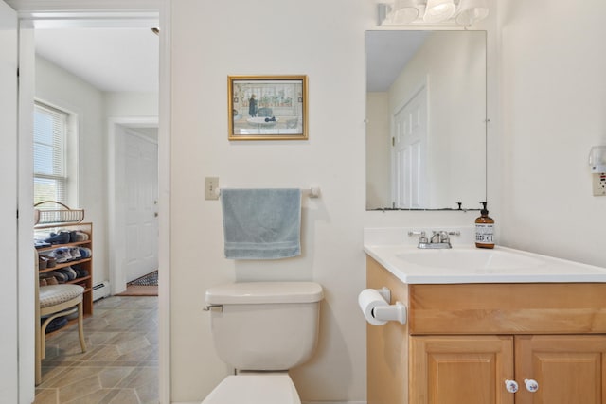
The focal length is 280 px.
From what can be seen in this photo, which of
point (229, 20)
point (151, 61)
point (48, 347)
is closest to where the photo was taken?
point (229, 20)

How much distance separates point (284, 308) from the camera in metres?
1.19

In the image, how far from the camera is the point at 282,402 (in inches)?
37.9

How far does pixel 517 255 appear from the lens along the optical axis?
1.13 metres

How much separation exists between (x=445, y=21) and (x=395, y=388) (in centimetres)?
166

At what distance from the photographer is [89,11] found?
140 centimetres

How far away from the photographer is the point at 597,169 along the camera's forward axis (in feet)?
3.04

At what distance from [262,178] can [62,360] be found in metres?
1.93

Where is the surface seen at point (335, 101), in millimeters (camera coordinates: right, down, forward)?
(165, -507, 1417)

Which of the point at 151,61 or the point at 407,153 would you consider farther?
the point at 151,61

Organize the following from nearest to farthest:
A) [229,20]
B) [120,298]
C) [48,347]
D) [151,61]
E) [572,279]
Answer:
1. [572,279]
2. [229,20]
3. [48,347]
4. [151,61]
5. [120,298]

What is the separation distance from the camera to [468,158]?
143 cm

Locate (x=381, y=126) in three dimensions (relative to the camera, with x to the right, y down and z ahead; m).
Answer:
(0.40, -0.38, 1.42)

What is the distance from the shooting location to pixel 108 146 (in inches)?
126

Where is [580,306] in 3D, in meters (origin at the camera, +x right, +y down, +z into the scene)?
(0.79, 0.29, 0.79)

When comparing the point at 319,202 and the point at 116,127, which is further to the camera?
the point at 116,127

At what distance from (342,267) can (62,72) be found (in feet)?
10.8

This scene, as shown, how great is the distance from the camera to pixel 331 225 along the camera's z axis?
142 centimetres

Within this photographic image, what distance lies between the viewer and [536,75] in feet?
3.87

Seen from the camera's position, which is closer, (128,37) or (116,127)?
(128,37)

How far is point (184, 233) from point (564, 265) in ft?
5.06

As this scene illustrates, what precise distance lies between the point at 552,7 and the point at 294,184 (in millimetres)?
1268

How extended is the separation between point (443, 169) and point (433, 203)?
18 cm
